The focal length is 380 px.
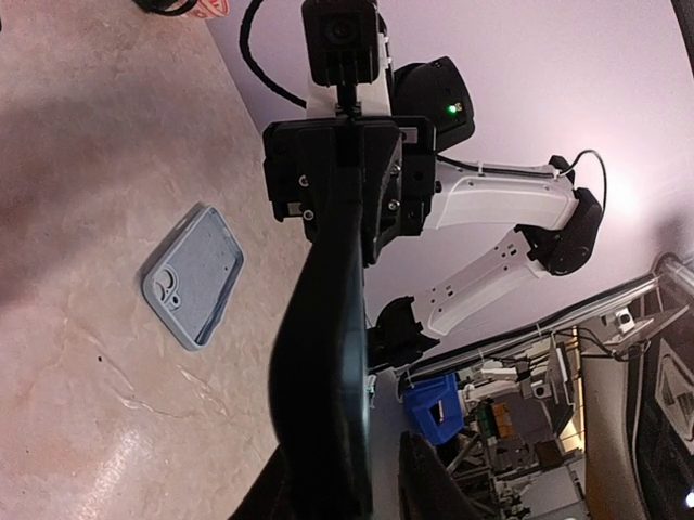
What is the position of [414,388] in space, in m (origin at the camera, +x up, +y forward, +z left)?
(-0.301, 0.862, -0.157)

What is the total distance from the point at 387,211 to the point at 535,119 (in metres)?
0.559

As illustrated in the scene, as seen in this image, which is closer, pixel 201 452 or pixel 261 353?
pixel 201 452

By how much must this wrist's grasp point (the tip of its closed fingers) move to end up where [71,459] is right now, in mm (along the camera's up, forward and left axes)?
(-57, 55, 151)

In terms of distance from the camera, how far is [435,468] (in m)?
0.072

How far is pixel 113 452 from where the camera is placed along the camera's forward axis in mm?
178

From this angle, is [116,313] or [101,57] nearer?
[116,313]

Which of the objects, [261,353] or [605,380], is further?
[605,380]

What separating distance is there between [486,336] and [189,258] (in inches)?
27.61

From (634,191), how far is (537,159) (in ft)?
0.836

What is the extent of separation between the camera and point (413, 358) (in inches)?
21.85

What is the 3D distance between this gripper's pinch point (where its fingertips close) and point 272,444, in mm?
287

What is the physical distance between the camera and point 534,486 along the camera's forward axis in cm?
289.4

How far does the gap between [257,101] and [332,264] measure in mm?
632

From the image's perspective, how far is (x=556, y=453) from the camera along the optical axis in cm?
303.4

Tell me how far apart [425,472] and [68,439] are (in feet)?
0.642

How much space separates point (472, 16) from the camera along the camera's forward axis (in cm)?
54.4

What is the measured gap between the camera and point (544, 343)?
80.2 centimetres

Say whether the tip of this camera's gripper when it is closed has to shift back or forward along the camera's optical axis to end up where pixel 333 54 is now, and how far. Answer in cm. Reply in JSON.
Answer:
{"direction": "forward", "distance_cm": 7.6}

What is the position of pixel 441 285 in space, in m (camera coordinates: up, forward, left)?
(-0.035, 0.532, -0.133)

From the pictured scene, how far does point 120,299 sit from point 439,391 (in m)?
0.744

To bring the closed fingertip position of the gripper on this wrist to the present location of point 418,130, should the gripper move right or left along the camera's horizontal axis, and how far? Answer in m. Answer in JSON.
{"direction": "right", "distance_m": 0.040}

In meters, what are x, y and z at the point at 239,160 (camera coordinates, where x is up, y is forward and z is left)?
(0.138, 0.504, 0.151)

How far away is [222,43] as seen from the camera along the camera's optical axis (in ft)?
1.851

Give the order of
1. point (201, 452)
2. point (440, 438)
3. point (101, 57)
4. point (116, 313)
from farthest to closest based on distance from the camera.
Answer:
point (440, 438), point (101, 57), point (201, 452), point (116, 313)

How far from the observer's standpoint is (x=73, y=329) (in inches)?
7.37

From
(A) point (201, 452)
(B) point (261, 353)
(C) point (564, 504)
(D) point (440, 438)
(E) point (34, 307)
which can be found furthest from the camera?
(C) point (564, 504)
